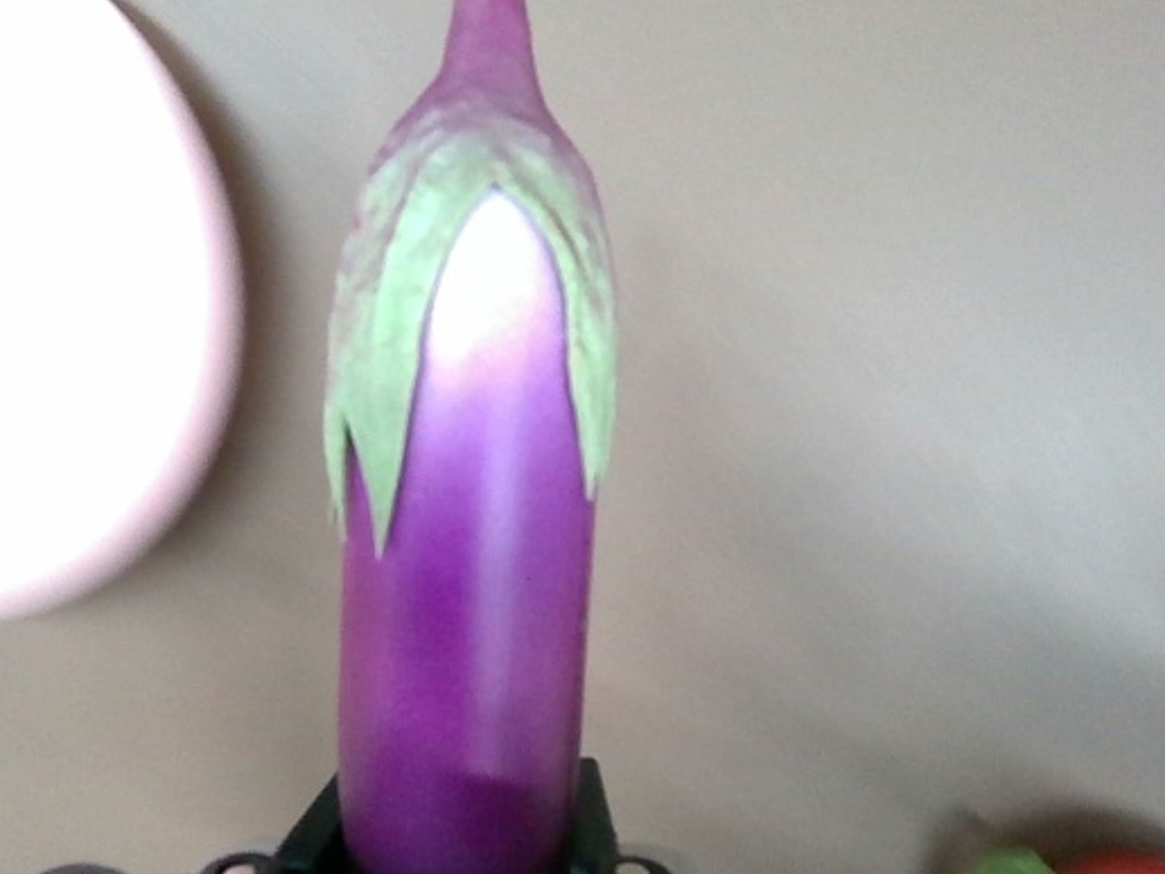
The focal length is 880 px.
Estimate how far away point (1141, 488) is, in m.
0.26
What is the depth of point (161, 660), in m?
0.29
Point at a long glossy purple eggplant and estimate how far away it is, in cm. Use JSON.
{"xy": [472, 330], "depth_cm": 10.0}
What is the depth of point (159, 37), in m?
0.24
